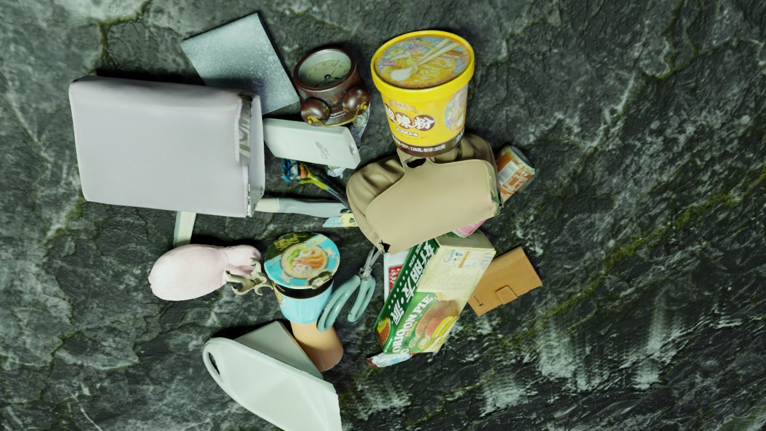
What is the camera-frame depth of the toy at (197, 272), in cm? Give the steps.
Opposite edges: (149, 284), (260, 252)
Real size across the view ≈ 17.1 cm
Size in pixels = sqrt((260 - 149)^2 + (284 - 252)^2) = 116 px
Focal length ≈ 550 px
Distance = focal length * real size / size in pixels = 550 * 17.1 / 116 = 81.1 cm
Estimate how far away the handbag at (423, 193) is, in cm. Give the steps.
Opposite edges: (354, 217), (496, 163)
Real size across the view ≈ 20.0 cm
Size in pixels = sqrt((496 - 354)^2 + (217 - 163)^2) = 152 px
Distance = focal length * real size / size in pixels = 550 * 20.0 / 152 = 72.4 cm
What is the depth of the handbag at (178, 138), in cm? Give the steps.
Opposite edges: (74, 137), (264, 156)
Real size across the view ≈ 22.3 cm
Size in pixels = sqrt((264 - 74)^2 + (156 - 137)^2) = 191 px
Distance = focal length * real size / size in pixels = 550 * 22.3 / 191 = 64.2 cm
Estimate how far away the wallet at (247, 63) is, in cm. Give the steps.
Opposite edges: (219, 26), (263, 114)
Real size across the view ≈ 11.7 cm
Size in pixels = sqrt((263 - 219)^2 + (114 - 26)^2) = 98 px
Distance = focal length * real size / size in pixels = 550 * 11.7 / 98 = 65.7 cm
